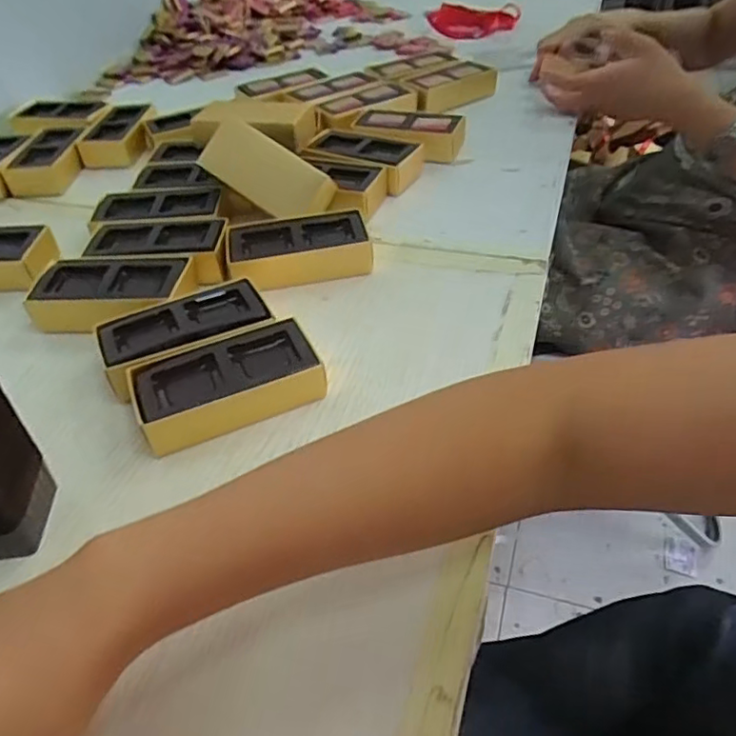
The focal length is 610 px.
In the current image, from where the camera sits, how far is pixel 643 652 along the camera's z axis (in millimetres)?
433

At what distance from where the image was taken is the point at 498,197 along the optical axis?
22.73 inches

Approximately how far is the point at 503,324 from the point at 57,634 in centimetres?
33.8

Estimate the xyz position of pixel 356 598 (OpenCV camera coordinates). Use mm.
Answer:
(-6, 114, 299)

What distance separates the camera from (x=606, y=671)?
0.429 m

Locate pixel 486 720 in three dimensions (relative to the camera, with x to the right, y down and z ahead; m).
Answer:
(0.076, 0.226, 0.389)

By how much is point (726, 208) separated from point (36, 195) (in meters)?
0.798

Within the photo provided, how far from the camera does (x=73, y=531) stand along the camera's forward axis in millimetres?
337

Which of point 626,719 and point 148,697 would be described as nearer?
point 148,697

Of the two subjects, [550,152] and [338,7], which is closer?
[550,152]

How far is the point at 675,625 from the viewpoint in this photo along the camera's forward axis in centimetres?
44.6

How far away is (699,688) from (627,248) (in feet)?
1.851

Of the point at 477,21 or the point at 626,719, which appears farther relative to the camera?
the point at 477,21

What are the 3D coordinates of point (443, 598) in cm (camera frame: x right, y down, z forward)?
(3.7, 11.3, 29.7)

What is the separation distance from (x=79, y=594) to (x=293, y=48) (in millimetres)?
964

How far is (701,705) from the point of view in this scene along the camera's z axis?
14.80 inches

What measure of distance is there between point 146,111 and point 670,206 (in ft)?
2.221

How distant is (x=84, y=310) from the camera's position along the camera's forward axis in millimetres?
455

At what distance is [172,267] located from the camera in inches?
18.70

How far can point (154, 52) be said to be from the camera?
3.209 ft

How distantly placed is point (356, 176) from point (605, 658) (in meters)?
0.457

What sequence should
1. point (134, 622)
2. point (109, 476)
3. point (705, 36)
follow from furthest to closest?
point (705, 36) > point (109, 476) > point (134, 622)

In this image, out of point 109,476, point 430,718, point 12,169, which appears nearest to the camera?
point 430,718
